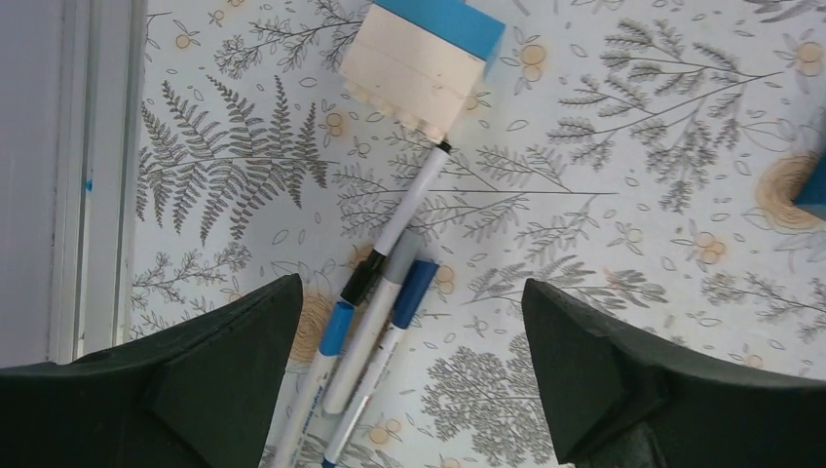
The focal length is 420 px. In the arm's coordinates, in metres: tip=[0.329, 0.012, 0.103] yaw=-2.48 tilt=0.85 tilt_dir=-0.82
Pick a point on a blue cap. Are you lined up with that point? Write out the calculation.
Blue cap: pixel (417, 291)
Where the gripper would land if it went straight down: (426, 267)
Error right in the picture ≈ -0.005 m
Error up in the picture ≈ -0.013 m
Picture right, in the arm's axes = (cos(yaw), sin(yaw)) = (cos(-2.48), sin(-2.48)) = (-0.789, -0.614)
Picture up, in the arm's axes = (-sin(yaw), cos(yaw)) = (0.614, -0.789)
Move = error right × picture right + error up × picture up = -0.005 × (-0.789, -0.614) + (-0.013) × (0.614, -0.789) = (-0.004, 0.013) m
Target = tip + move = (0.329, 0.012) + (-0.004, 0.013) = (0.325, 0.025) m
Length of the move = √((-0.004)² + 0.013²) = 0.014 m
Lined up (within 0.02 m)? 0.014 < 0.02, so yes
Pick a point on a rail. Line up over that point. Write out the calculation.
Rail: pixel (89, 176)
Where the gripper would land if it went straight down: (426, 267)
Error right in the picture ≈ -0.220 m
Error up in the picture ≈ 0.054 m
Picture right, in the arm's axes = (cos(yaw), sin(yaw)) = (cos(-2.48), sin(-2.48)) = (-0.789, -0.614)
Picture up, in the arm's axes = (-sin(yaw), cos(yaw)) = (0.614, -0.789)
Move = error right × picture right + error up × picture up = -0.220 × (-0.789, -0.614) + 0.054 × (0.614, -0.789) = (0.207, 0.092) m
Target = tip + move = (0.329, 0.012) + (0.207, 0.092) = (0.536, 0.104) m
Length of the move = √(0.207² + 0.092²) = 0.227 m
Already lined up (within 0.02 m)? 0.227 ≥ 0.02, so no
